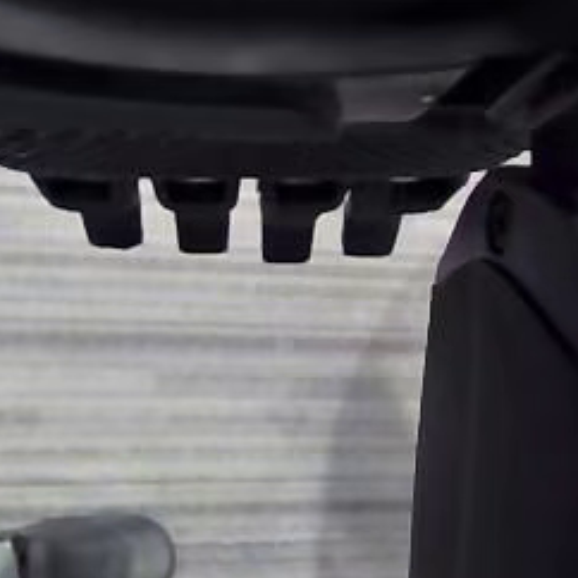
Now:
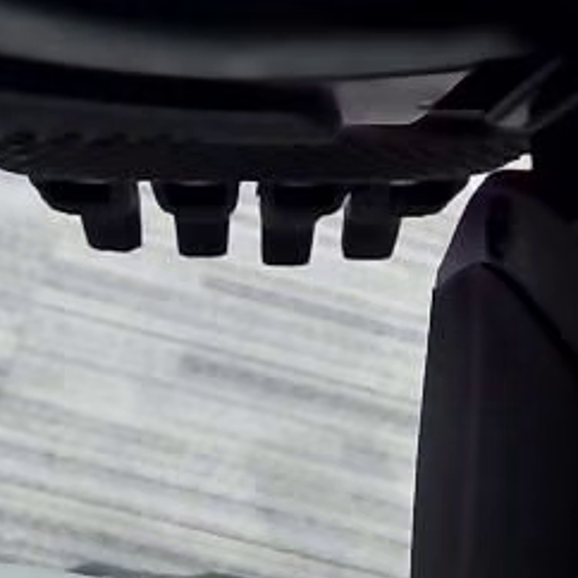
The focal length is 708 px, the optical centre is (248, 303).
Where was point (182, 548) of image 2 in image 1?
[11, 499]
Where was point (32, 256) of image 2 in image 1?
out of view
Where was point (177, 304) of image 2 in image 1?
out of view
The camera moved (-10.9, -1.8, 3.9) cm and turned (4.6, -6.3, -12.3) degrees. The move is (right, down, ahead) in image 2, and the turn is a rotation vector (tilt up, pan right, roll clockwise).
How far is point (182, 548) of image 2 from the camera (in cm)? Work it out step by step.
Same point in image 1: (11, 499)
Lens distortion: small
Without the rotation = (11, 499) rotated by (-4.6, 6.3, 12.3) degrees = (49, 507)
Disparity in x = 49 - 182 = -133 px
Pixels from centre = 49 - 248 = -199 px
Depth = (focal length · move right - pixels from centre · move ahead) / disparity = (708 · (-10.9) - (-199) · 3.9) / (-133) = (-7717.2 - (-776.1)) / (-133) = -6941.1 / (-133) = 52.2 cm
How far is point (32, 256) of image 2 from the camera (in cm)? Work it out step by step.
Same point in image 1: out of view, so can't triangulate
Depth ≈ 58.0 cm
